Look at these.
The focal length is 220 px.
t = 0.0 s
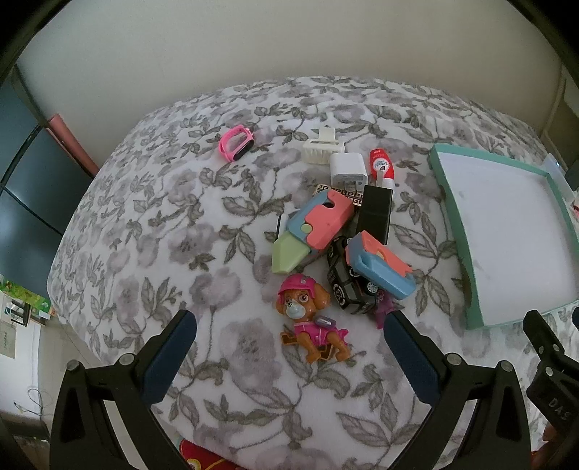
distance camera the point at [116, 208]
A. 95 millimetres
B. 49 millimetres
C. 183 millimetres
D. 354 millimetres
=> D. 354 millimetres
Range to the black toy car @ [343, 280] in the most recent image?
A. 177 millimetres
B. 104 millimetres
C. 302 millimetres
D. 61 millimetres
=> A. 177 millimetres
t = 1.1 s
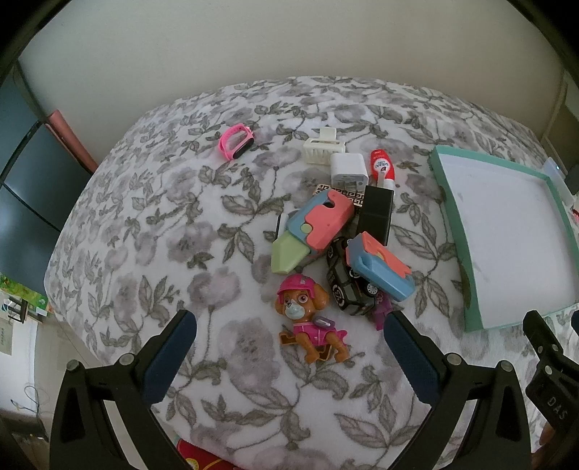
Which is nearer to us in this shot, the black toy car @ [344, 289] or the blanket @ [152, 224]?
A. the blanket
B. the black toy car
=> B. the black toy car
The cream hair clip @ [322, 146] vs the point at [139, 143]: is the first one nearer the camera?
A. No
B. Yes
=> B. Yes
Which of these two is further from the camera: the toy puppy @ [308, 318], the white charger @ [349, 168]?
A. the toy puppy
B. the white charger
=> B. the white charger
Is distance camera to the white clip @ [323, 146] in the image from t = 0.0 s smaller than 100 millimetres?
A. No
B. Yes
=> A. No
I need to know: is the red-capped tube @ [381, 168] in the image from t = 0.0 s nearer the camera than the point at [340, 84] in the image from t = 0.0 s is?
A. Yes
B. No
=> A. Yes
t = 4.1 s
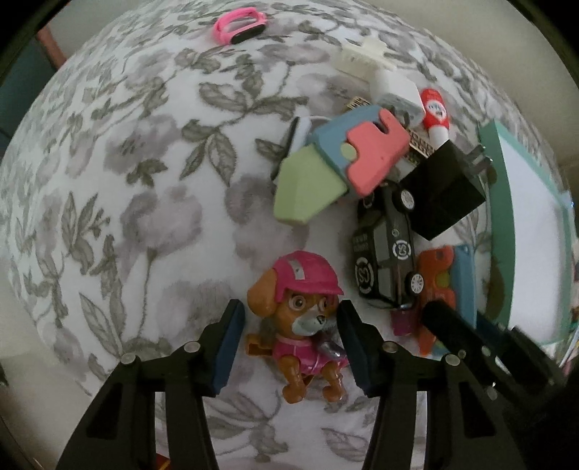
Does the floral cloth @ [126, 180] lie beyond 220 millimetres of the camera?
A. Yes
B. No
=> B. No
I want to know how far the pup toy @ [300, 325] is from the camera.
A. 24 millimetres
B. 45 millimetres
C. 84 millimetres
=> C. 84 millimetres
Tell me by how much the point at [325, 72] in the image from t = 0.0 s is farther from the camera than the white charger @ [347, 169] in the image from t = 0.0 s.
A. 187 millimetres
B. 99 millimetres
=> A. 187 millimetres
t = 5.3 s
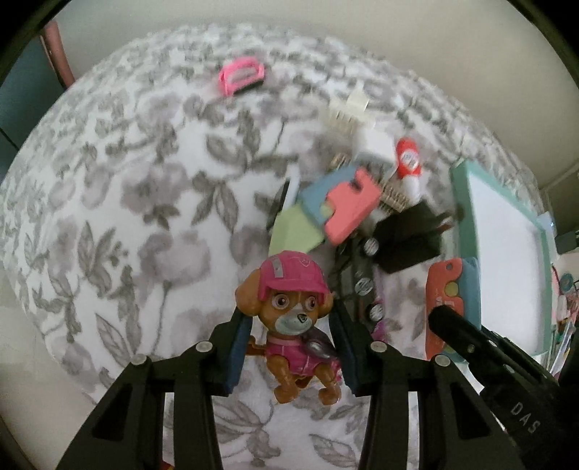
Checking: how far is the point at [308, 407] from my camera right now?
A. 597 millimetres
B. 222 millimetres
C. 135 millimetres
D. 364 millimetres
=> C. 135 millimetres
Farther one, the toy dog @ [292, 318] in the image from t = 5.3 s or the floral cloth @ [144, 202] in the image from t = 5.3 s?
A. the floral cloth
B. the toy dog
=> A. the floral cloth
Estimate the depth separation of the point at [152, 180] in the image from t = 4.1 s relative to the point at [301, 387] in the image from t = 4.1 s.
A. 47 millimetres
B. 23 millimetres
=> B. 23 millimetres
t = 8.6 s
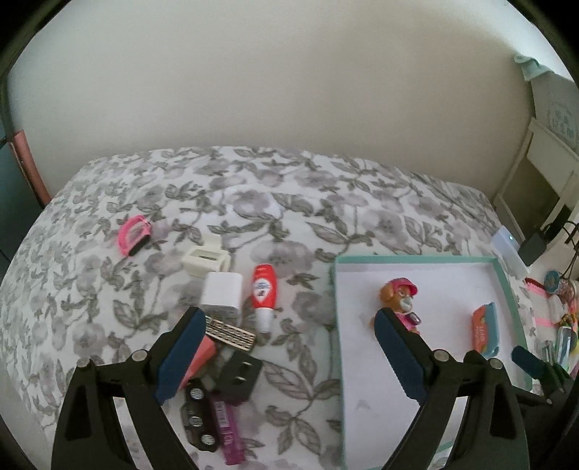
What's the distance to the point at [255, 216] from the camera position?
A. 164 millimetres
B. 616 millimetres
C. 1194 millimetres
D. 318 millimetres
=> D. 318 millimetres
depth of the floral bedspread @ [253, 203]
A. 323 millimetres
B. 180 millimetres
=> A. 323 millimetres
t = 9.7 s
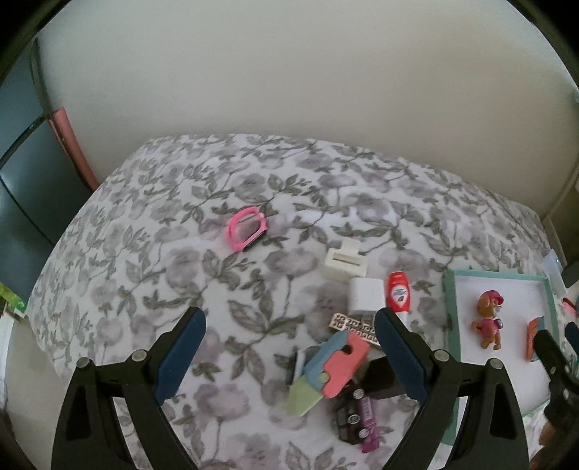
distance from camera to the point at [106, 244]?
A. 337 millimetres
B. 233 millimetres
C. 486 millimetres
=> A. 337 millimetres
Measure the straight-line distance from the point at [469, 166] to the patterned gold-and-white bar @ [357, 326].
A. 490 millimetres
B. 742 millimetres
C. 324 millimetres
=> A. 490 millimetres
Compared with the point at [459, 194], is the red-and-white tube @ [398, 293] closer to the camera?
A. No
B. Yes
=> B. Yes
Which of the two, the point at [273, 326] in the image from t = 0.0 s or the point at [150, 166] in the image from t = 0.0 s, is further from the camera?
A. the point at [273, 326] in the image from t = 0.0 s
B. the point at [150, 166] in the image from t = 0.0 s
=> B. the point at [150, 166] in the image from t = 0.0 s
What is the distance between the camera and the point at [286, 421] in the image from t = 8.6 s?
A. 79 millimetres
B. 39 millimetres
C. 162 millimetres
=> C. 162 millimetres
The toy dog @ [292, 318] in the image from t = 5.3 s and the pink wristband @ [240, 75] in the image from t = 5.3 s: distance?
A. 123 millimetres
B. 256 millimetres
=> B. 256 millimetres
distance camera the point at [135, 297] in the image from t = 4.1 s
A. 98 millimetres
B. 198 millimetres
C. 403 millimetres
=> A. 98 millimetres
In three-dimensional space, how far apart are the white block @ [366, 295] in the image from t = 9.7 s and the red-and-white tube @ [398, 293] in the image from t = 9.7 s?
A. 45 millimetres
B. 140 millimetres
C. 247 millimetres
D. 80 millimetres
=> A. 45 millimetres
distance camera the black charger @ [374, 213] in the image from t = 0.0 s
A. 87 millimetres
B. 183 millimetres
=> B. 183 millimetres
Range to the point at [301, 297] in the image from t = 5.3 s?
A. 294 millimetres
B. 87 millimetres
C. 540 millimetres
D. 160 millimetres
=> B. 87 millimetres
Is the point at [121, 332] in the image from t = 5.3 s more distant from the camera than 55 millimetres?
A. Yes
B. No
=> A. Yes
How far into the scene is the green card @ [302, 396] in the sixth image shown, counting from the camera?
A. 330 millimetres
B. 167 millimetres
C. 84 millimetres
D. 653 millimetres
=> B. 167 millimetres
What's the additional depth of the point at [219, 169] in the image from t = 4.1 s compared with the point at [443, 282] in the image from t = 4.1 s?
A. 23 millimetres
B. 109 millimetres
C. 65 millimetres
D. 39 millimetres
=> A. 23 millimetres
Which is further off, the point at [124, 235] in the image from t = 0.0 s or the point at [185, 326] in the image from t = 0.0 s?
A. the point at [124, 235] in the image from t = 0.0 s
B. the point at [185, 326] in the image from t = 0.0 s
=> A. the point at [124, 235] in the image from t = 0.0 s
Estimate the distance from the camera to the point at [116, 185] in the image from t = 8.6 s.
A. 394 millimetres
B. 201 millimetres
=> A. 394 millimetres
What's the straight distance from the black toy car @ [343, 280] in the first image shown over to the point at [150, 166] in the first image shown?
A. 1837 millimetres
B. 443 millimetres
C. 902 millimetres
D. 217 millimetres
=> B. 443 millimetres
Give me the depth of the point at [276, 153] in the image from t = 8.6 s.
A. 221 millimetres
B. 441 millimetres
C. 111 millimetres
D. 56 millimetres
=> B. 441 millimetres
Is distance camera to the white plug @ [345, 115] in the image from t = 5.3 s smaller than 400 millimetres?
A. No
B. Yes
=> B. Yes
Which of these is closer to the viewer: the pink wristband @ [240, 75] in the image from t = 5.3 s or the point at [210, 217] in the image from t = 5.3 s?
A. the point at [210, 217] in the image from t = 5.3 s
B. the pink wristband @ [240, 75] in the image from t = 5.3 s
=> A. the point at [210, 217] in the image from t = 5.3 s
